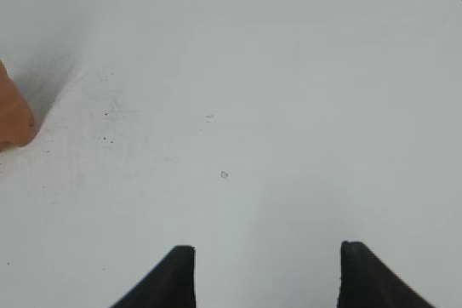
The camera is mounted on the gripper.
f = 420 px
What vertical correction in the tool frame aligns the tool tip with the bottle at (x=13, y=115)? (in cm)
down: 3.0 cm
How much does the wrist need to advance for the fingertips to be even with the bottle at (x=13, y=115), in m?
approximately 0.305 m
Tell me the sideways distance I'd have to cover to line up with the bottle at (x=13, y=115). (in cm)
left: 24.1 cm
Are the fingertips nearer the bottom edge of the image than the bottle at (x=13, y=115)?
yes
